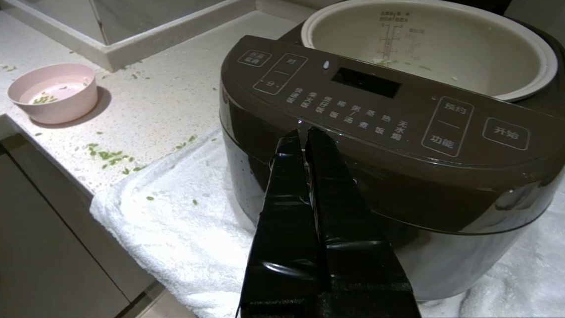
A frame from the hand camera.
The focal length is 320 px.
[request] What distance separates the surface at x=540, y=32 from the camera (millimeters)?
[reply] Approx. 339 millimeters
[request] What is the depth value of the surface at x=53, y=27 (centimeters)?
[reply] Approx. 66.0 centimeters
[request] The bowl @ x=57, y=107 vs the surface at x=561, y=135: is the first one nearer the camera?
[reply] No
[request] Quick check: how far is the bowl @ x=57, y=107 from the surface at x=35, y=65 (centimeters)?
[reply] Approx. 23.5 centimeters
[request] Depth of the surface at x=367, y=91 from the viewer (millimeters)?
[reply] Approx. 202 millimeters
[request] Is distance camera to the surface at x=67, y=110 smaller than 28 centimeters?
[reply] No
